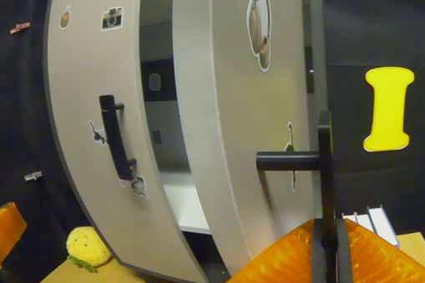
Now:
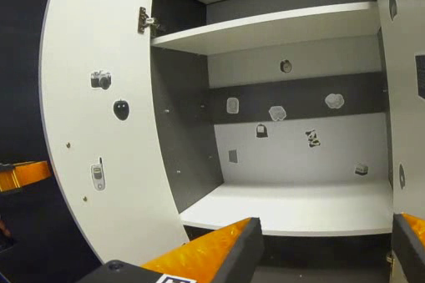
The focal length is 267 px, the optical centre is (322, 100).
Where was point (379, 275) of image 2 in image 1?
hidden
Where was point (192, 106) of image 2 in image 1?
hidden
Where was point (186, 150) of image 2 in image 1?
hidden
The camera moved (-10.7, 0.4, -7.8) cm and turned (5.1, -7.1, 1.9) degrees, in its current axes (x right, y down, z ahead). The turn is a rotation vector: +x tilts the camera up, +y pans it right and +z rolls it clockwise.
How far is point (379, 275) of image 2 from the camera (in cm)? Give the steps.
Match in image 1: hidden, so can't triangulate
Depth ≈ 52.8 cm
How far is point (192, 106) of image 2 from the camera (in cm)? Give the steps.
Match in image 1: hidden, so can't triangulate
Depth ≈ 63.1 cm
